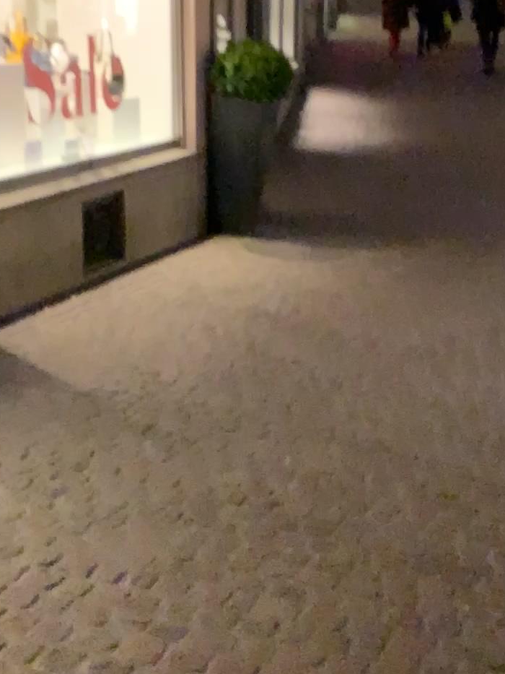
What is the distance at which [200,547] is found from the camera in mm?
3357

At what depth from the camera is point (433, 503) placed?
3.86 meters

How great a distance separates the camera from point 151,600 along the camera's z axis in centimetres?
300

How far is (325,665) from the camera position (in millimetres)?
2736

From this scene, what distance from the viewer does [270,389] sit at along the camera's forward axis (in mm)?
4907

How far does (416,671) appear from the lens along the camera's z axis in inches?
108
